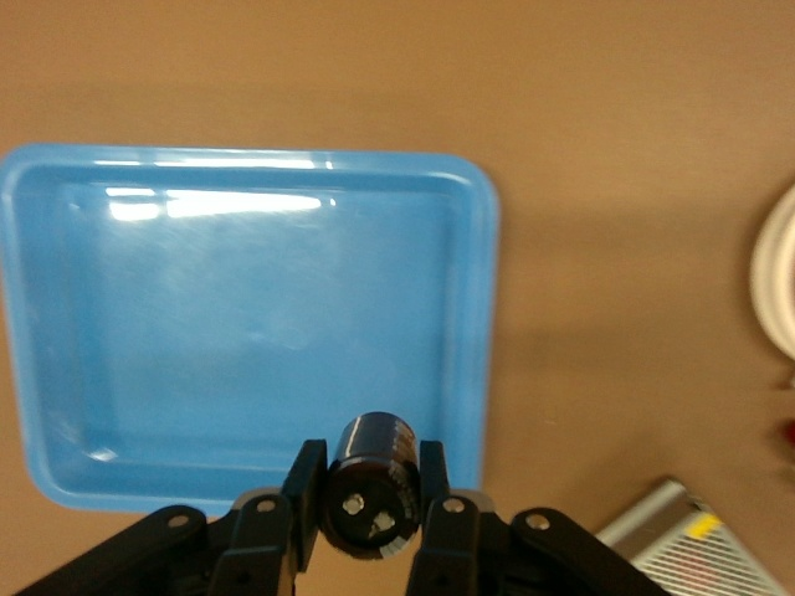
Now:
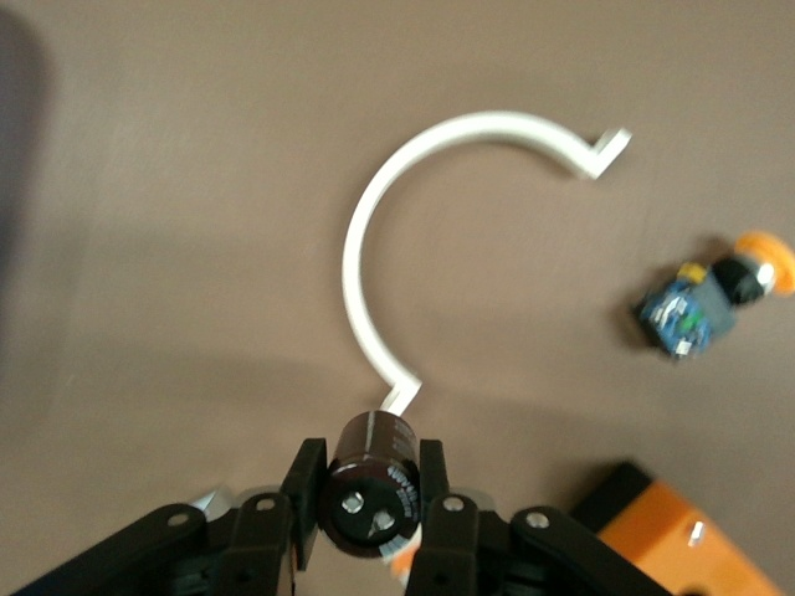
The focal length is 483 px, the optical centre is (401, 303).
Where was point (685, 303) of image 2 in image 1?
out of view
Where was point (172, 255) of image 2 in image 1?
[615, 311]
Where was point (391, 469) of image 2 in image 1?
moved
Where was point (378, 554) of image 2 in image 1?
moved
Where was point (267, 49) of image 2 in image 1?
[669, 137]
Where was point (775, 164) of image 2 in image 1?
out of view
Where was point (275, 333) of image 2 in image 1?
[701, 350]
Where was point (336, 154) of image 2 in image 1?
[733, 205]
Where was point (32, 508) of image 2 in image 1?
hidden
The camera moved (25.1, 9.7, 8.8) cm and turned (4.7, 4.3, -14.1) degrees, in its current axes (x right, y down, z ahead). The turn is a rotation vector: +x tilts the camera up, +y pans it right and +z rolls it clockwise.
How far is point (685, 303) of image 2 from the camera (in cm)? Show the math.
Match in image 1: out of view, so can't triangulate
Depth: about 25.1 cm
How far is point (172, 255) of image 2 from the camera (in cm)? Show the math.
Match in image 1: (615, 311)
Lens distortion: small
Corrected for the turn = (615, 311) rotated by (-4.7, -4.3, 14.1) degrees = (562, 396)
Parallax in x = 562 - 172 = 390 px
Pixels from centre = 562 - 401 = 161 px
Depth = (focal length * move right - pixels from centre * move ahead) / parallax = (483 * 25.1 - 161 * 8.8) / 390 = (12123.3 - 1416.8) / 390 = 10706.5 / 390 = 27.5 cm
